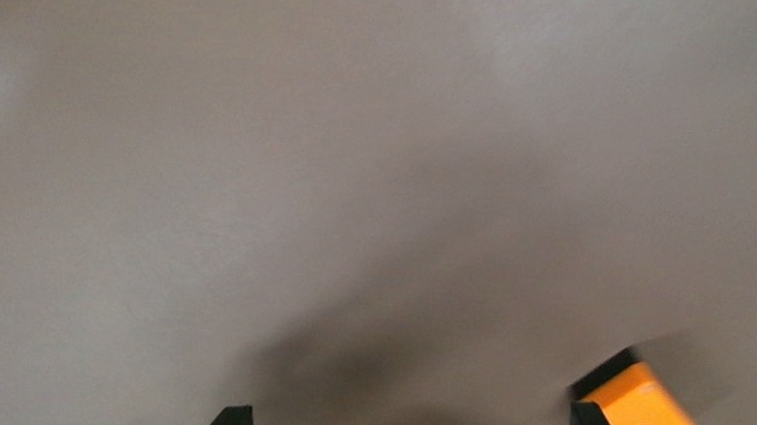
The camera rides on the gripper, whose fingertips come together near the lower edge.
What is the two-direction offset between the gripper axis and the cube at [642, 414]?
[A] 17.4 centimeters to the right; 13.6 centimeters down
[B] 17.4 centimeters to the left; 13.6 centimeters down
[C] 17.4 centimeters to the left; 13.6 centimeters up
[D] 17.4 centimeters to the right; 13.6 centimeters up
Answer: A
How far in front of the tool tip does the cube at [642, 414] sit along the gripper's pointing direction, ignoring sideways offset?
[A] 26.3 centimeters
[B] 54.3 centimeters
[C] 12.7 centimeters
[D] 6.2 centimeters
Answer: A
